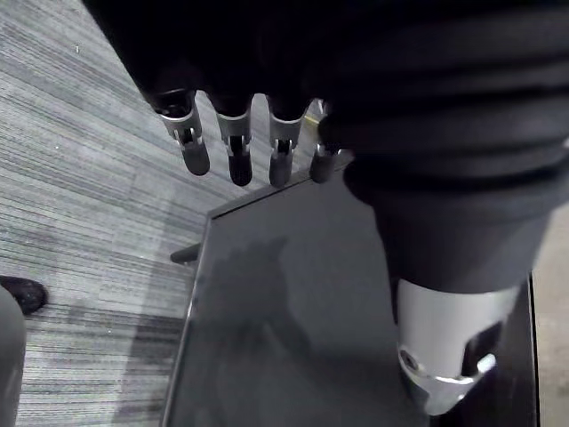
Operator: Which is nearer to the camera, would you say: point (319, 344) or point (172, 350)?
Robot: point (319, 344)
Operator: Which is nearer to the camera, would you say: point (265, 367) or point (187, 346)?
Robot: point (265, 367)
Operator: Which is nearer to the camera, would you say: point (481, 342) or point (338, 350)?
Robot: point (481, 342)
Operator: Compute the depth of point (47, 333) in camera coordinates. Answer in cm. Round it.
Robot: 47
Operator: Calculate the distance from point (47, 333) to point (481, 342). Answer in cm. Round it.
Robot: 64
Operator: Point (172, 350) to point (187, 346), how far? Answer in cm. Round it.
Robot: 22
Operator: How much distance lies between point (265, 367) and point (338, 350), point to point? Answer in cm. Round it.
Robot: 10
